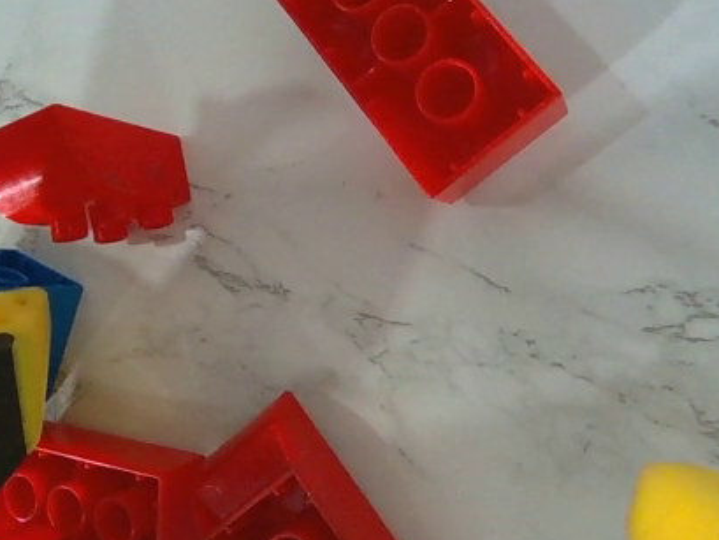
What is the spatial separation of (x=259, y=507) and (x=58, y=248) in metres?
0.101

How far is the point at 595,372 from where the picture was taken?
0.498 feet

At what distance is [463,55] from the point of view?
14.1cm

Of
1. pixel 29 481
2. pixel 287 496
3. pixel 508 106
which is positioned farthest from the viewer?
pixel 29 481

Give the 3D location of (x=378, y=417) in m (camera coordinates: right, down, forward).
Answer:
(0.004, 0.035, 0.169)

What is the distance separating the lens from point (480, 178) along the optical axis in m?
0.155

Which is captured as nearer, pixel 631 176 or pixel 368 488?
pixel 631 176

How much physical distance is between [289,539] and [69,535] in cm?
6.5

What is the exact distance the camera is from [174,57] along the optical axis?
0.614ft

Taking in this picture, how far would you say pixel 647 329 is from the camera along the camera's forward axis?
5.84 inches

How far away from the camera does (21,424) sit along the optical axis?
0.517ft

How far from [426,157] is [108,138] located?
7.5 centimetres

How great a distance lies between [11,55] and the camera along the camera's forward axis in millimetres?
210

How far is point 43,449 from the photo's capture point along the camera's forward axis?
17.6 centimetres

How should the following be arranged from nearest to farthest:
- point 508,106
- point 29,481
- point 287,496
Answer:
point 508,106 < point 287,496 < point 29,481

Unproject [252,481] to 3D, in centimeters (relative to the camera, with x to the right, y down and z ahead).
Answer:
(-2.4, 4.7, 15.7)

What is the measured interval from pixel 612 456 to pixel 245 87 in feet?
0.404

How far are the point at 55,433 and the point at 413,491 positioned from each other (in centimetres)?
9.9

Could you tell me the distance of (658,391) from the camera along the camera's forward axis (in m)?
0.148

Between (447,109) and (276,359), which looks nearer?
(447,109)

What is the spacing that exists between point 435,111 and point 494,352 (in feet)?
0.181

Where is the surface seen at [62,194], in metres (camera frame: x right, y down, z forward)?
(-0.069, -0.018, 0.154)

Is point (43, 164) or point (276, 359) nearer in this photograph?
point (43, 164)
